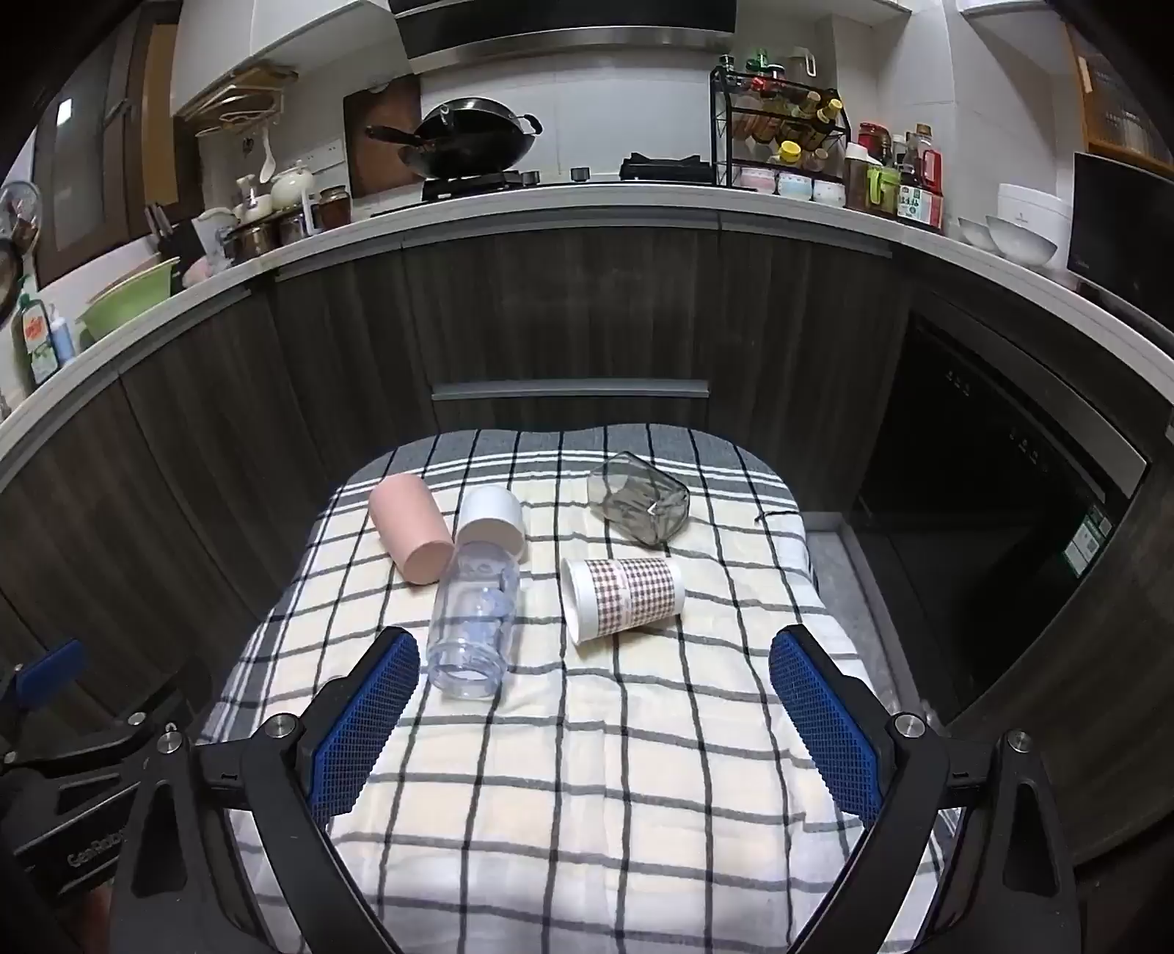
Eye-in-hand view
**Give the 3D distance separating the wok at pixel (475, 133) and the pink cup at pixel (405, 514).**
Approximately 84.1 cm.

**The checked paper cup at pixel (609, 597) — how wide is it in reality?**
It's about 5.6 cm across.

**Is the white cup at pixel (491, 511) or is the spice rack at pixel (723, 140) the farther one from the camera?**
The spice rack is more distant.

